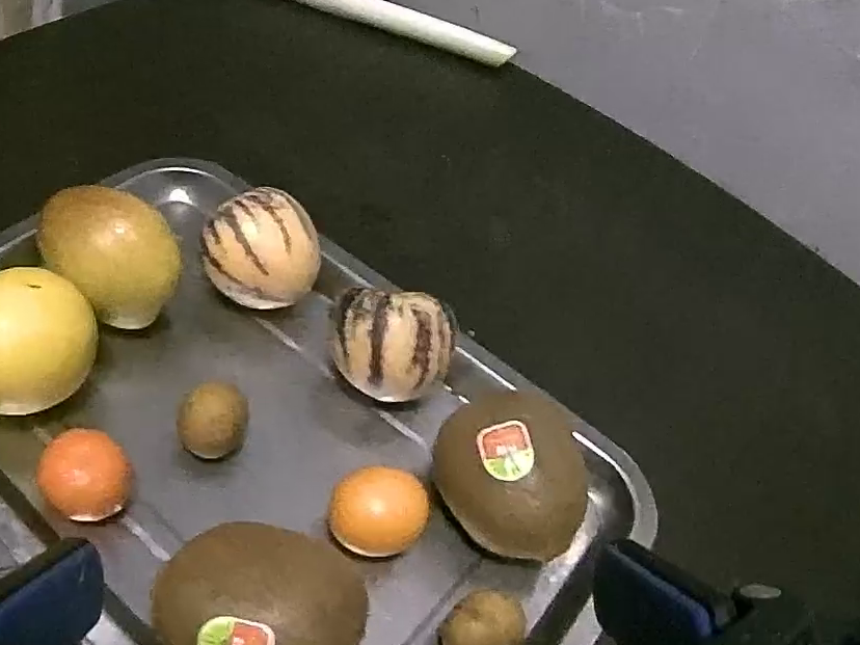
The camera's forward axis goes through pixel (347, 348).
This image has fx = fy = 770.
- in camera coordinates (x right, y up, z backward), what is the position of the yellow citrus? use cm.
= (-11.7, 0.6, -25.6)
